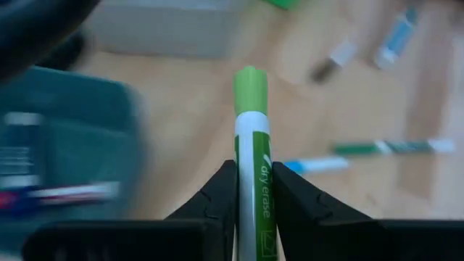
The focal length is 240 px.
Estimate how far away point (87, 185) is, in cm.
22.7
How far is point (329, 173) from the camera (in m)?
0.244
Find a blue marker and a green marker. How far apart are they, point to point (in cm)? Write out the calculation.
Blue marker: at (390, 51), depth ≈ 30.6 cm
Green marker: at (257, 235), depth ≈ 8.3 cm
Gap across the image ≈ 24.5 cm
Depth gap = 30.6 − 8.3 = 22.3 cm
Straight-line distance = √(gap across the image² + depth gap²) = √(24.5² + 22.3²) = 33.1 cm
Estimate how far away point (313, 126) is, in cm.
26.8
